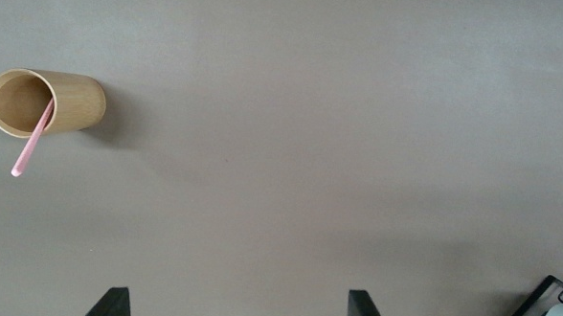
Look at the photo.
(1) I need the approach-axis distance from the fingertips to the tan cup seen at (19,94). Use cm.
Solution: Approx. 31.6 cm
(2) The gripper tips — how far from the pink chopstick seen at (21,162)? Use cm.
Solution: Approx. 31.6 cm
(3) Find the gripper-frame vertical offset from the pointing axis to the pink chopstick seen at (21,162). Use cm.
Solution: 3.7 cm up
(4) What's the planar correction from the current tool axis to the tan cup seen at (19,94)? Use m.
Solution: 0.298 m left, then 0.111 m up
